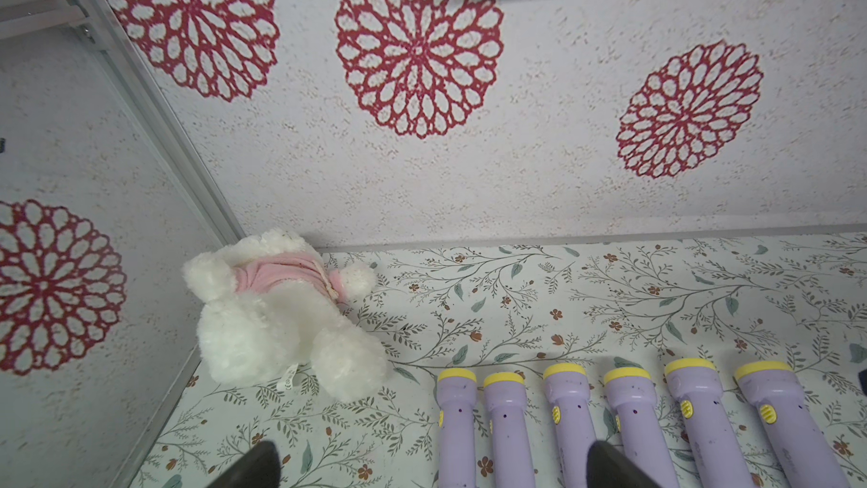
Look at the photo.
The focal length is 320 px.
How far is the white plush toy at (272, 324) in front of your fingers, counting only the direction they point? 169mm.
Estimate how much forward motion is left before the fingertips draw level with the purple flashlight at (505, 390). 186mm.
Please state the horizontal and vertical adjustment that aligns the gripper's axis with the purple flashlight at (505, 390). 71mm to the right, then 165mm down.
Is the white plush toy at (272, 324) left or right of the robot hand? Left.
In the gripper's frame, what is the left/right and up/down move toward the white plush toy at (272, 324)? 142mm to the left, then 74mm down.
